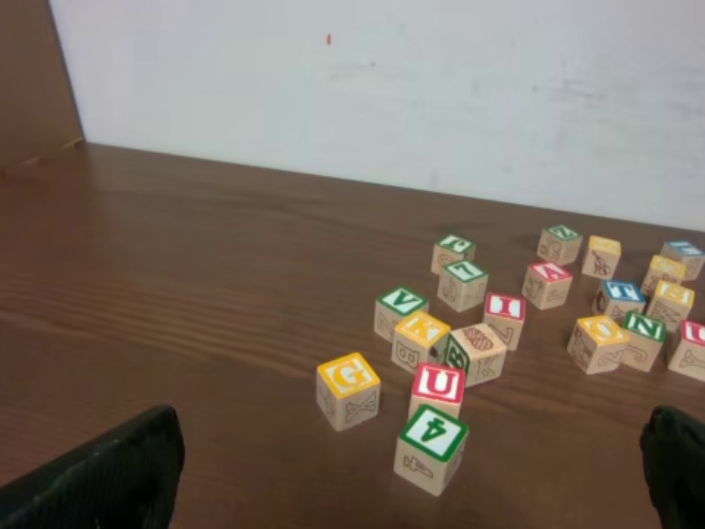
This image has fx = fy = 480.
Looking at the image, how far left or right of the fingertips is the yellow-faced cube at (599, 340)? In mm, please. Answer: right by 137
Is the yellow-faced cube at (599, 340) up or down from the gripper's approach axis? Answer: down
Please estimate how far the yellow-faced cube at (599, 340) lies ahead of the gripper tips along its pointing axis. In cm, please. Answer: 21.3
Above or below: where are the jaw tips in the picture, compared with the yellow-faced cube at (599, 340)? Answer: below
